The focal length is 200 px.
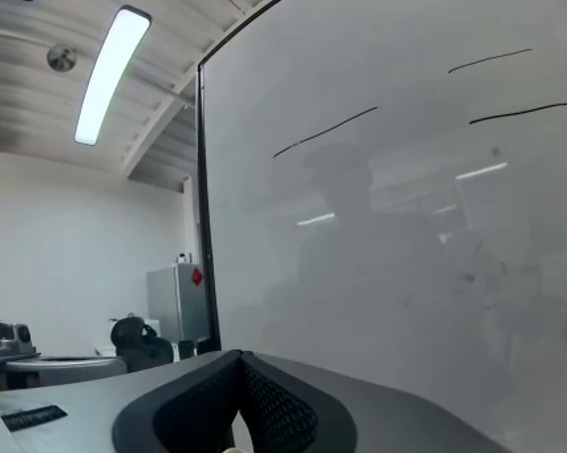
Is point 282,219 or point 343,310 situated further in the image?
point 282,219

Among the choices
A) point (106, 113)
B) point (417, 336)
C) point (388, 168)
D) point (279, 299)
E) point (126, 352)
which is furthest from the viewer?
point (106, 113)

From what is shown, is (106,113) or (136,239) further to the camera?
(136,239)

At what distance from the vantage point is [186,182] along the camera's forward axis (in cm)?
312.5

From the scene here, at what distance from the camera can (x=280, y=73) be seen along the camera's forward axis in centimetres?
28.0

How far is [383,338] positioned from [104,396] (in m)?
0.206

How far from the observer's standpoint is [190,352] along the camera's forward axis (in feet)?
3.898

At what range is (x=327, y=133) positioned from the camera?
0.742 ft

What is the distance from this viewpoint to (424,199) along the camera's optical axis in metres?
0.168

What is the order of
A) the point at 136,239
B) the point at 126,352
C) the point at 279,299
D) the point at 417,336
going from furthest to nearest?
1. the point at 136,239
2. the point at 126,352
3. the point at 279,299
4. the point at 417,336

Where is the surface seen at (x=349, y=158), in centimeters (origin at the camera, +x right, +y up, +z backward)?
(7.0, 7.1, -20.9)

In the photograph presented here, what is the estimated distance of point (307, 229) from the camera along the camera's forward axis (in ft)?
0.726

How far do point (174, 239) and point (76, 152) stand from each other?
72.23 inches

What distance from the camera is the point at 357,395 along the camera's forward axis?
0.071 m

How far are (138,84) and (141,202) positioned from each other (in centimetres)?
161.0

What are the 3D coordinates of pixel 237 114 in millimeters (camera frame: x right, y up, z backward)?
(-72, 192, -317)

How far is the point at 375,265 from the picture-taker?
181 mm

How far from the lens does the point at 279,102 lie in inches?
10.67

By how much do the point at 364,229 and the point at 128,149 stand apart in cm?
300.8

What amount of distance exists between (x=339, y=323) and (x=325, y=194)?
13.2 centimetres

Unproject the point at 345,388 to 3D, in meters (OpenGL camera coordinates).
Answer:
(0.031, -0.070, -0.073)

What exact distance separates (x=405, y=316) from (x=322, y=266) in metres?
0.092

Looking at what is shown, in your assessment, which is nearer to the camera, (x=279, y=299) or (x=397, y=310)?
(x=397, y=310)
